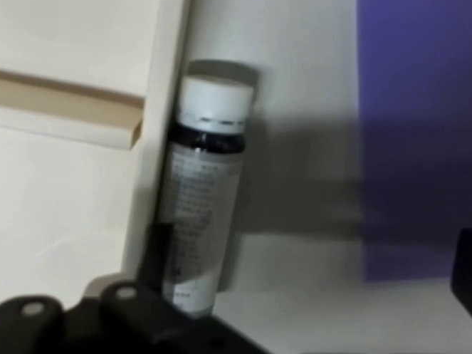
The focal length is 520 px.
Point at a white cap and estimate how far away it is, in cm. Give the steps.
Position in the image: (216, 98)
Endpoints: (179, 98), (250, 111)
Apparent span = sqrt((250 - 179)**2 + (111 - 98)**2) = 72 px
Actual span ~ 2.1 cm
Depth = focal length * actual span / apparent span = 520 * 2.1 / 72 = 15.2 cm
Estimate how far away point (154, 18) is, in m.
0.16
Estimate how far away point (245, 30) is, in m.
0.16
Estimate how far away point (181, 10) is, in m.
0.15
